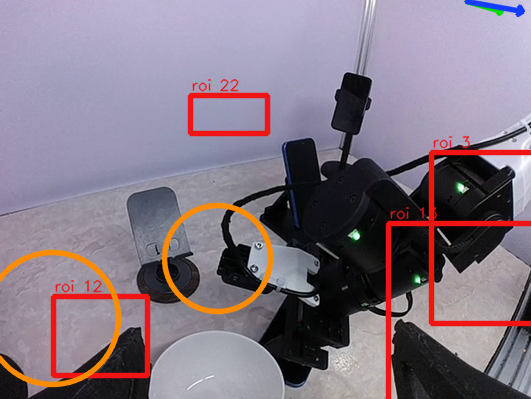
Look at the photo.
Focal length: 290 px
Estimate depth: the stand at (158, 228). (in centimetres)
Estimated at 36.0 centimeters.
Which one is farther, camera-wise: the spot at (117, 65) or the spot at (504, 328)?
The spot at (117, 65), I'd say.
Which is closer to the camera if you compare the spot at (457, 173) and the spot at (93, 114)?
The spot at (457, 173), I think.
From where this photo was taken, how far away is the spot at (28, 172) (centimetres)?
That's 48.8 centimeters.
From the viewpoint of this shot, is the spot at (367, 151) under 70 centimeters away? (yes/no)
No
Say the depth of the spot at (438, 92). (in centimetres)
68.3 centimeters from the camera.
